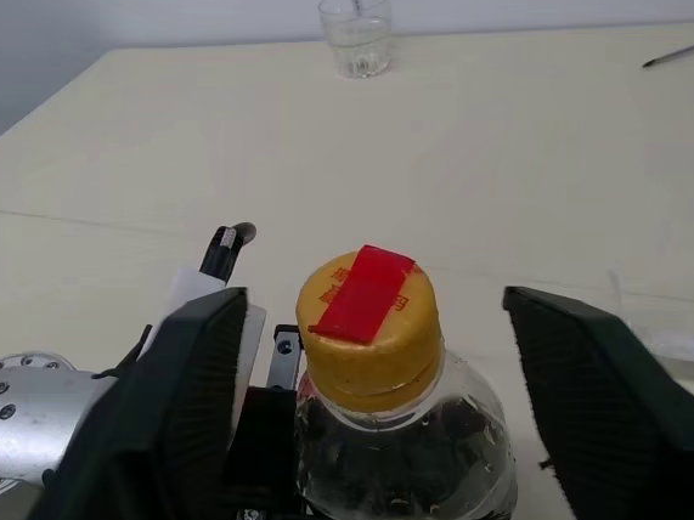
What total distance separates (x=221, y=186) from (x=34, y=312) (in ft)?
0.674

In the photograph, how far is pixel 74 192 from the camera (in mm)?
524

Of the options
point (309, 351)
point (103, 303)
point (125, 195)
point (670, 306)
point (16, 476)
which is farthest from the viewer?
point (125, 195)

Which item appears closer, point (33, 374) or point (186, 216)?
point (33, 374)

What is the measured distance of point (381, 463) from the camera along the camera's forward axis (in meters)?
0.113

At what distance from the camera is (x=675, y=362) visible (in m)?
0.293

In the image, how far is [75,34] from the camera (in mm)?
790

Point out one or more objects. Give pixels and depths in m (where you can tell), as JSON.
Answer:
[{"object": "bottle", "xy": [398, 433]}, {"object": "yellow cap", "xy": [404, 344], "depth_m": 0.089}]

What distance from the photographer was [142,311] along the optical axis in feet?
1.268

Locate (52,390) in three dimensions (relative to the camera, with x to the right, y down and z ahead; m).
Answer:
(-0.101, 0.045, 0.160)

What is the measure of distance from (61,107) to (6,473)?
69.2 centimetres

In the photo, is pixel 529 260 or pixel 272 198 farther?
pixel 272 198

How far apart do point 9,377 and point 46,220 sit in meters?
0.399

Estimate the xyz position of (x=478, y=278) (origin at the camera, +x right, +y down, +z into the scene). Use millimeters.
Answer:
(95, 14, 355)

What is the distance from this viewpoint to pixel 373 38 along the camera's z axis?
1.857 feet

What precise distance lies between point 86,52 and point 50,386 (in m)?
0.849

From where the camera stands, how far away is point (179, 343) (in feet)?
0.230

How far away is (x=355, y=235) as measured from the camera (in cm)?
40.6
